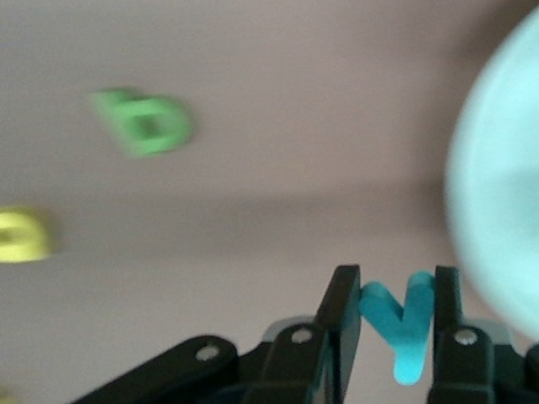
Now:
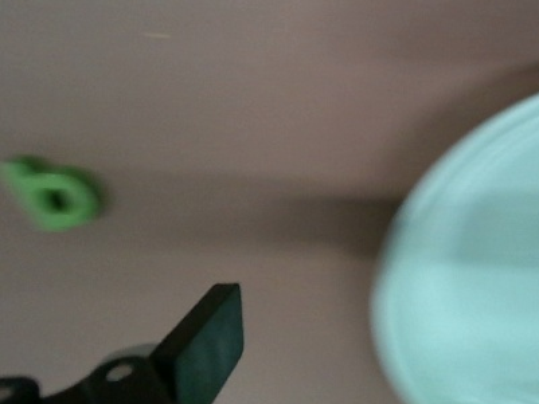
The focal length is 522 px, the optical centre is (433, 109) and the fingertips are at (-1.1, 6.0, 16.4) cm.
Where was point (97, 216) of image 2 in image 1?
[189, 140]
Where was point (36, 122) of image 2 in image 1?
[126, 54]
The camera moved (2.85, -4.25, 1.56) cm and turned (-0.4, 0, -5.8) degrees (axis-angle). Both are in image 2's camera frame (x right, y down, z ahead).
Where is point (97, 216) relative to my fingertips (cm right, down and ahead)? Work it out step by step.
Same point in image 1: (189, 140)
Lens distortion: small
Without the rotation = (189, 140) rotated by (0.4, 0, 5.8) degrees = (187, 112)
Parallax in y = 112 − 216 = -104 px
Pixels from centre = 112 − 109 = 3 px
Depth = (focal length × move down − pixels from centre × move ahead) / parallax = (522 × (-4.25) − 3 × 1.56) / (-104) = (-2218.5 − 4.68) / (-104) = -2223.18 / (-104) = 21.4 cm
Right of the camera ≈ -14.0 cm
Down from the camera ≈ 4.4 cm
Offset = (right, down, depth) − fingertips = (-14.0, 4.4, 21.4) − (-1.1, 6.0, 16.4) = (-12.9, -1.6, 5.0) cm
Would the fingertips close on that exact spot? no
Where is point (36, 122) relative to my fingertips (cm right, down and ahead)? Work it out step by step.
Same point in image 1: (126, 54)
Lens distortion: small
Without the rotation = (126, 54) rotated by (0.4, 0, 5.8) degrees = (133, 20)
Parallax in y = 20 − 122 = -102 px
Pixels from centre = 20 − 109 = -89 px
Depth = (focal length × move down − pixels from centre × move ahead) / parallax = (522 × (-4.25) − (-89) × 1.56) / (-102) = (-2218.5 − (-138.84)) / (-102) = -2079.66 / (-102) = 20.4 cm
Right of the camera ≈ -15.7 cm
Down from the camera ≈ 0.5 cm
Offset = (right, down, depth) − fingertips = (-15.7, 0.5, 20.4) − (-1.1, 6.0, 16.4) = (-14.6, -5.5, 4.0) cm
Would the fingertips close on that exact spot? no
